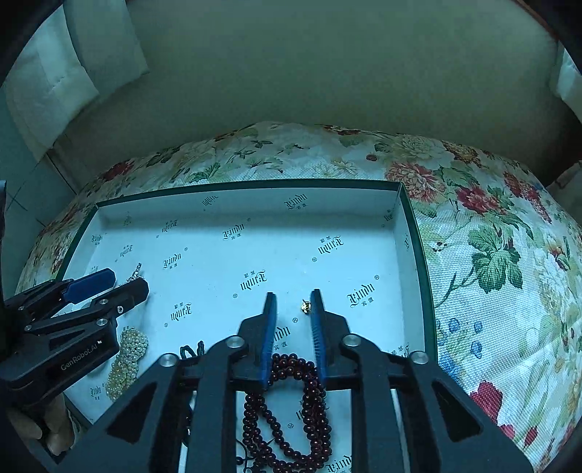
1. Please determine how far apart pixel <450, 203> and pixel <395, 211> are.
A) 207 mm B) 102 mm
B)
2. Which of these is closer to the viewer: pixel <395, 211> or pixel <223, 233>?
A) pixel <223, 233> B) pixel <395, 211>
B)
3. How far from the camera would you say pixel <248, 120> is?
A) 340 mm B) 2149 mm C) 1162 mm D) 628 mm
A)
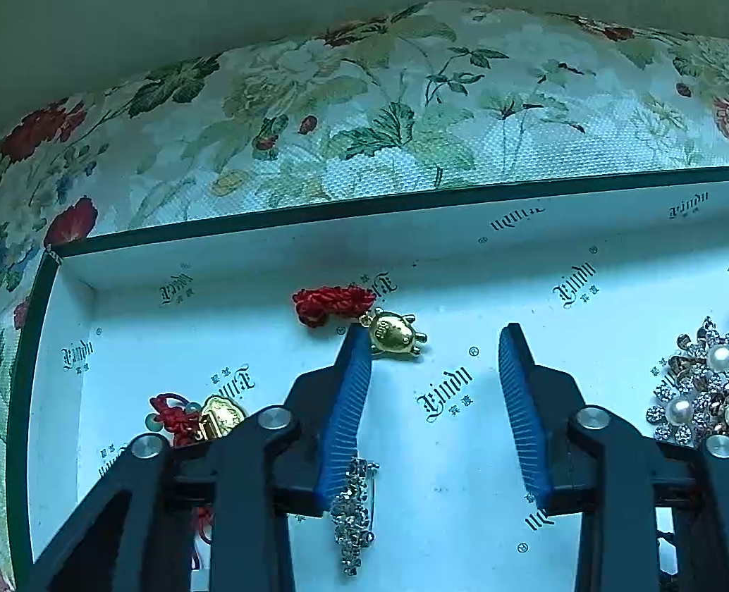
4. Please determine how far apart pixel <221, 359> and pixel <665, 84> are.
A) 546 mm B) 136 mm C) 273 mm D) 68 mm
C)
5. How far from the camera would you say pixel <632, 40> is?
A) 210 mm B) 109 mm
A)
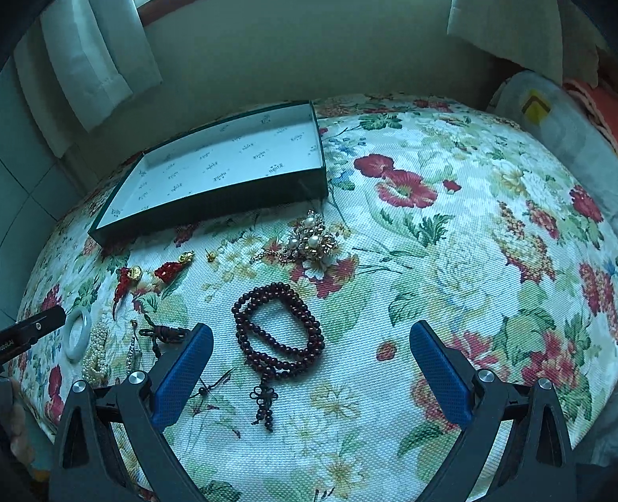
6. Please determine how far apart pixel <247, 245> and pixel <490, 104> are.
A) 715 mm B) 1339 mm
A)
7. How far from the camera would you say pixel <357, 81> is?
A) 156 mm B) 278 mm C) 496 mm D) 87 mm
C)
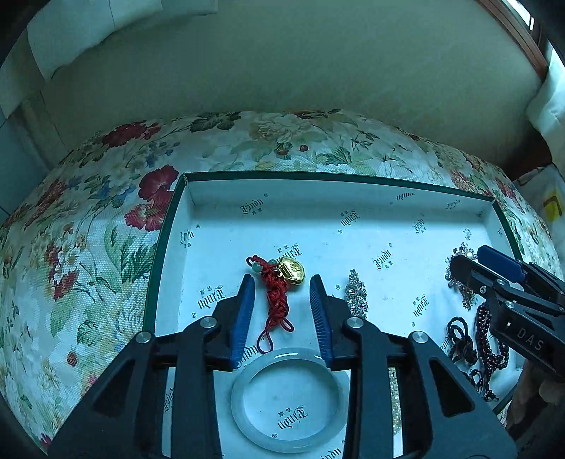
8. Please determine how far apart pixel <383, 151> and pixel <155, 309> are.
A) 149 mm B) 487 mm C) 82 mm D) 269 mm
D)
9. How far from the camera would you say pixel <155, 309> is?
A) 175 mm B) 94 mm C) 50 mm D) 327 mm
B)
